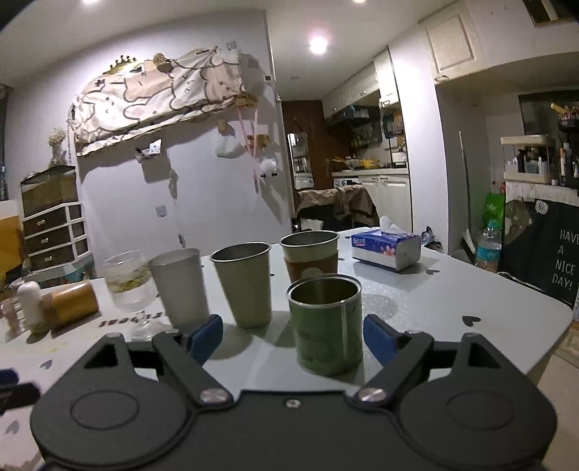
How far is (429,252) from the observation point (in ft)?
1.768

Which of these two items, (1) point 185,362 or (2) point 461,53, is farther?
(2) point 461,53

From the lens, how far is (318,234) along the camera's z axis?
1.292ft

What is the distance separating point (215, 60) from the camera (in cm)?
107.3

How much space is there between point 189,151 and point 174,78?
0.414 m

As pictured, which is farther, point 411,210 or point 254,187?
point 411,210

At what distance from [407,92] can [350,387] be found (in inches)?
81.51

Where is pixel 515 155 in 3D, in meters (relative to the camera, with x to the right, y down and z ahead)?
(1.262, -0.549, 1.093)

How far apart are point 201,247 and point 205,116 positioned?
667 mm

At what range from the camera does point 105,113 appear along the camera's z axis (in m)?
0.986

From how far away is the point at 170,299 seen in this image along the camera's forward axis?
0.329 metres

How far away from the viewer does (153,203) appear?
1209mm

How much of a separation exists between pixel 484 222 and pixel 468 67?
1.064 m

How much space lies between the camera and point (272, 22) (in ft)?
4.066

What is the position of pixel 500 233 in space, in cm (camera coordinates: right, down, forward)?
(120.9, -10.6, 125.6)

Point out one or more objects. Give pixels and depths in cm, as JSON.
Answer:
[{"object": "tissue box", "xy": [385, 248], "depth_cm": 46.7}, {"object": "green tin cup", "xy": [328, 322], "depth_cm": 23.0}]

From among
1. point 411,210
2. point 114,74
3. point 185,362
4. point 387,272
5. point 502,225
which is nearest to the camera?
point 185,362

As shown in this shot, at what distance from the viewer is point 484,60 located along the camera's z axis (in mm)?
881
